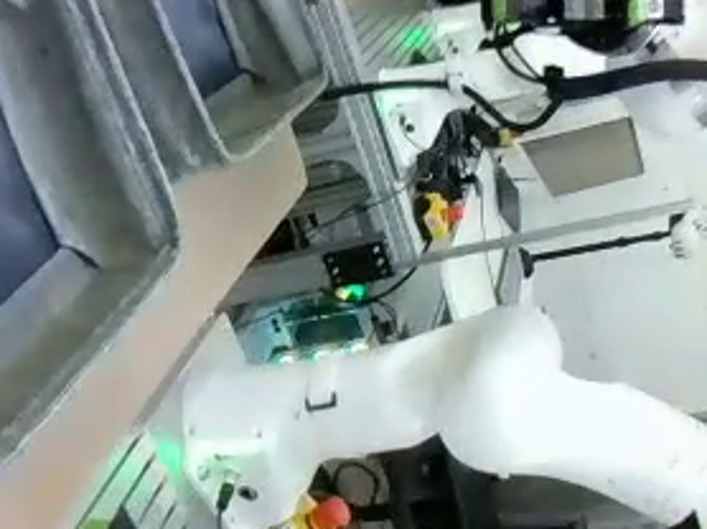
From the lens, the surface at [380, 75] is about 6.4 ft away.
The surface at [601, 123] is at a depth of 8.7 ft.
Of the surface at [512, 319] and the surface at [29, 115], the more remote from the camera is the surface at [512, 319].
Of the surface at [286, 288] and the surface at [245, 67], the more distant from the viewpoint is the surface at [286, 288].
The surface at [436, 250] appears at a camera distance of 6.7 ft.
